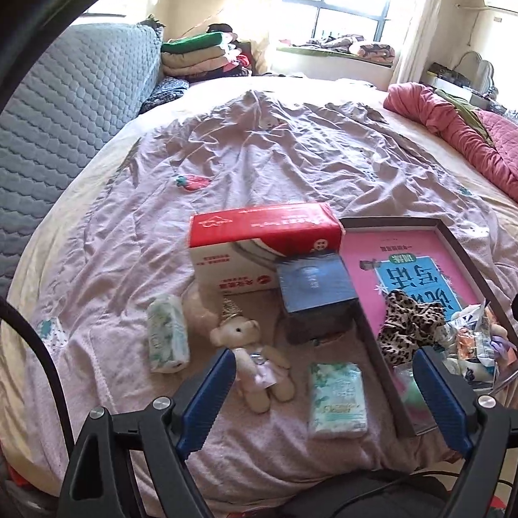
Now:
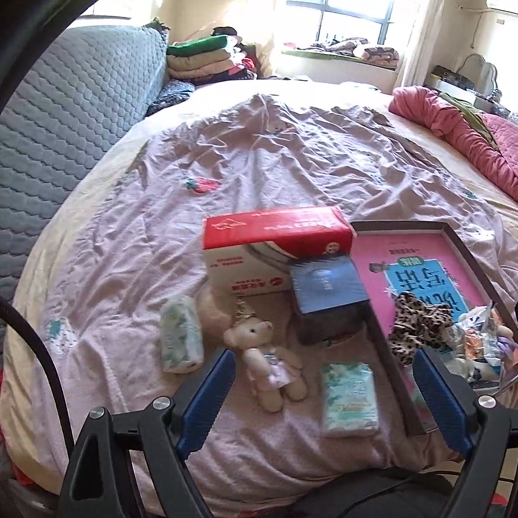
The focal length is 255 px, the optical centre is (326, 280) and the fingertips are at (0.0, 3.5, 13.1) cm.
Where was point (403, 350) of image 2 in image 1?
[393, 350]
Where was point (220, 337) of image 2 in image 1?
[207, 336]
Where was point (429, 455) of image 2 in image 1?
[420, 456]
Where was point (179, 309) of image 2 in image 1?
[165, 308]
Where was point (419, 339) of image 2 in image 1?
[409, 339]
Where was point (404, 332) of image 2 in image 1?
[394, 332]
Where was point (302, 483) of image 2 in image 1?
[290, 485]
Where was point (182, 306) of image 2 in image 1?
[168, 305]
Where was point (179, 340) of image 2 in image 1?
[165, 340]
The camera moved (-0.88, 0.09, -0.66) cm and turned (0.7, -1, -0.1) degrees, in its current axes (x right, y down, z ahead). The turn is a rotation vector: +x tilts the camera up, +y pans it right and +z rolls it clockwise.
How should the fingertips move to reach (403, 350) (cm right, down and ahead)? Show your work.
Same point in image 1: (393, 350)
Lens distortion: small
Without the rotation = (393, 350) rotated by (-0.7, 1, 0.1) degrees = (398, 354)
Disparity in x = 398 - 403 = -5 px, too small to triangulate
Estimated depth ≈ 26.8 cm
Right of the camera ≈ 8.7 cm
Down from the camera ≈ 7.9 cm
Offset = (right, down, depth) - fingertips = (8.7, 7.9, 26.8) - (0.0, 3.5, 13.1) = (8.7, 4.4, 13.7) cm
If I closed now, would that point be between the fingertips? no
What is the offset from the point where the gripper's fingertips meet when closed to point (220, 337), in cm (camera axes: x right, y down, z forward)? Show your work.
Same point in image 1: (207, 336)
Lens distortion: too large to triangulate
Estimated depth ≈ 25.0 cm
Right of the camera ≈ -11.2 cm
Down from the camera ≈ 6.1 cm
Offset = (right, down, depth) - fingertips = (-11.2, 6.1, 25.0) - (0.0, 3.5, 13.1) = (-11.2, 2.6, 11.9) cm
If I closed now, would that point be between the fingertips? no
